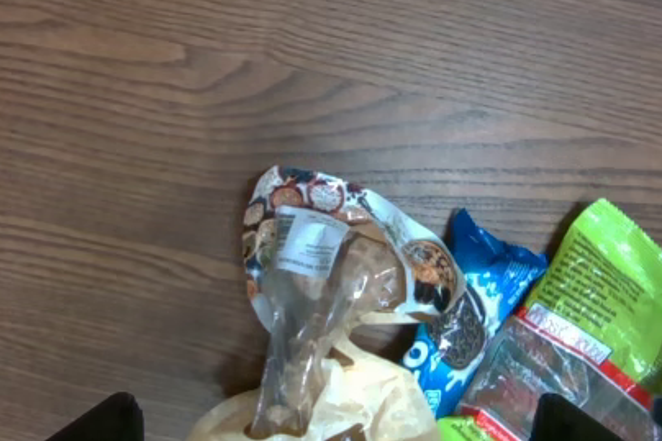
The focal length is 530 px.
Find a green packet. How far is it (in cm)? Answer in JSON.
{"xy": [615, 338], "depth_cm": 30.0}
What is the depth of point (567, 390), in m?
0.31
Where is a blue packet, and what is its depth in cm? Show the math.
Pixel: (502, 268)
Edges: (413, 374), (501, 241)
Apparent span = sqrt((501 - 413)^2 + (374 - 241)^2) = 159 px
Physical span: about 9.1 cm
Distance from the camera = focal length * physical span / apparent span = 530 * 9.1 / 159 = 30.3 cm
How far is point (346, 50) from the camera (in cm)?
32.0
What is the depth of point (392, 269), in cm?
28.6
